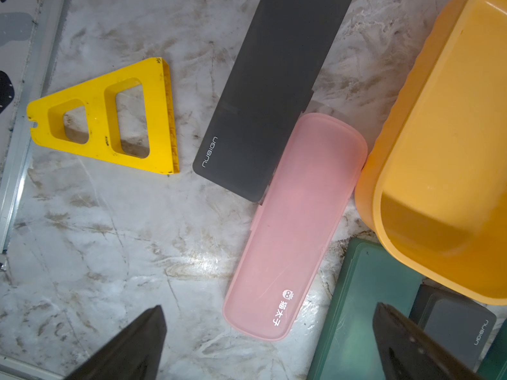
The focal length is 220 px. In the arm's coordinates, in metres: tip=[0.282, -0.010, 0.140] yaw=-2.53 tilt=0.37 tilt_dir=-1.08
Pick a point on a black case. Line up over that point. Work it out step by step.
Black case: pixel (265, 99)
Going straight down, the gripper lands at: (263, 236)
Error right in the image: about 0.001 m
Error up in the image: about 0.116 m
Image right, in the arm's axes = (cos(yaw), sin(yaw)) = (cos(-2.53), sin(-2.53)) = (-0.819, -0.574)
Image up, in the arm's axes = (-sin(yaw), cos(yaw)) = (0.574, -0.819)
Move = error right * image right + error up * image up = 0.001 * (-0.819, -0.574) + 0.116 * (0.574, -0.819) = (0.066, -0.096) m
Target = tip + move = (0.282, -0.010) + (0.066, -0.096) = (0.348, -0.106) m
Distance to move = sqrt(0.066^2 + (-0.096)^2) = 0.116 m
Lined up to begin with (within 0.02 m)? 0.116 >= 0.02, so no
